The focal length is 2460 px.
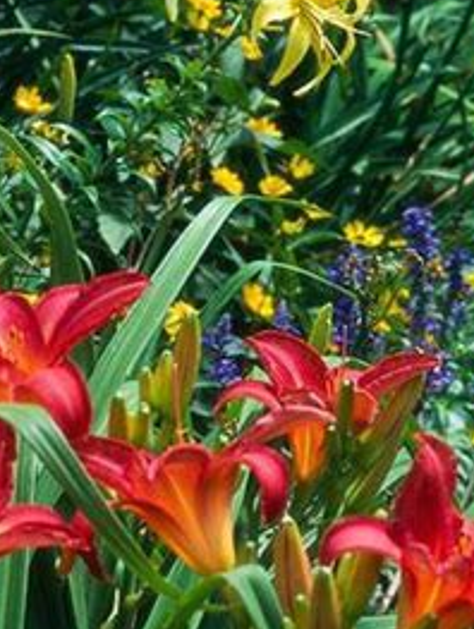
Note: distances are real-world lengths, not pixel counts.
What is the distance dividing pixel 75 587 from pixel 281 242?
154 cm

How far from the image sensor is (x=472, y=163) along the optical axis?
495 cm

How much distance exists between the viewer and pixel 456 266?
3.55 meters

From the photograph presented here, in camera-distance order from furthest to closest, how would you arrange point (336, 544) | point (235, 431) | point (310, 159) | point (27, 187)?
point (310, 159), point (27, 187), point (235, 431), point (336, 544)

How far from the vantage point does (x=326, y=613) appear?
1.68 metres

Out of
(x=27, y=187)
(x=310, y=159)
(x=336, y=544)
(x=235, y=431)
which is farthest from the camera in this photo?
(x=310, y=159)

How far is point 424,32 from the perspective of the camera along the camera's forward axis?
5.02 metres

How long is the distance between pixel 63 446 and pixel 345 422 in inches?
11.2

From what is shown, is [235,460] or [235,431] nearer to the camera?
[235,460]

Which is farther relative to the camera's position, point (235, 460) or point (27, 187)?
point (27, 187)

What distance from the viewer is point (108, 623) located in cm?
231

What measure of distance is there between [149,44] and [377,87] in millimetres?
854

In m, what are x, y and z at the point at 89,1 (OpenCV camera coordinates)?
(-0.25, -0.53, 4.22)

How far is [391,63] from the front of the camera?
16.2ft

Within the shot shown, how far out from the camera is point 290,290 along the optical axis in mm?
3472

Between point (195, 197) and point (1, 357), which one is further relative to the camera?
point (195, 197)

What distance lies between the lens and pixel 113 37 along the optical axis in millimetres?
4067

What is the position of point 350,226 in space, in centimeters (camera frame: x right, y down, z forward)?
(18, -14, 394)

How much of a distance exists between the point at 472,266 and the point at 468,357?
0.57 ft

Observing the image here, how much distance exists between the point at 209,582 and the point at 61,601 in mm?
559

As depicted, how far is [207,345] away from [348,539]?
1.54m

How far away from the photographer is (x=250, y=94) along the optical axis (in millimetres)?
3901

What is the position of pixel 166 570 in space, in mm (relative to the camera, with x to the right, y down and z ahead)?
(-67, 245, 2345)
